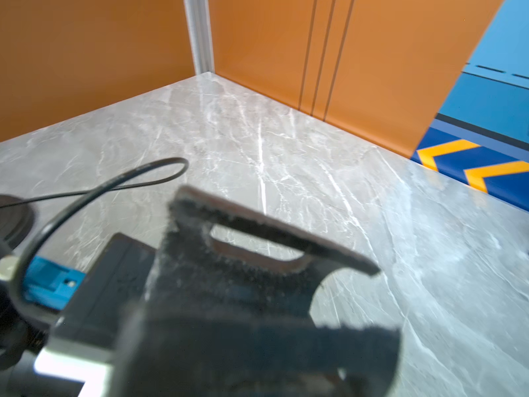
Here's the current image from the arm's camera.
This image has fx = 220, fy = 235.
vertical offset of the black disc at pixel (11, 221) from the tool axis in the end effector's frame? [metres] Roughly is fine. 0.06 m down
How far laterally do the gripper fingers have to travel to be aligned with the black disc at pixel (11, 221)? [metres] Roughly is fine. 0.32 m left
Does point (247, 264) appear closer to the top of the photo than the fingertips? yes
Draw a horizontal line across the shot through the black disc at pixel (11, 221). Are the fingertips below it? yes
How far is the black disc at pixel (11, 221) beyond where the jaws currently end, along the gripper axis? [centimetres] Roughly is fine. 16 cm
